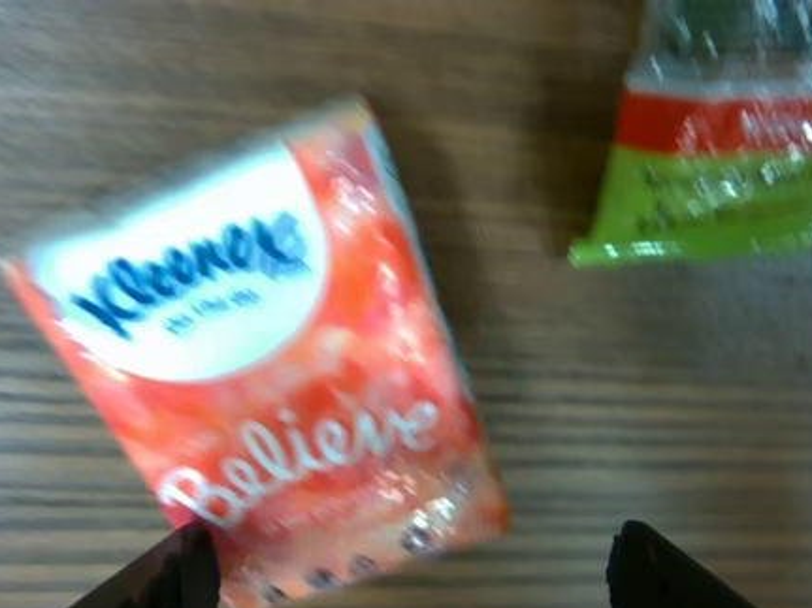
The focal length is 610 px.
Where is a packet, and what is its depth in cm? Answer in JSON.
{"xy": [225, 294], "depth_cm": 8.2}
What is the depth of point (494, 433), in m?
0.13
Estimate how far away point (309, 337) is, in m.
0.09
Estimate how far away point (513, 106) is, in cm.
10.4
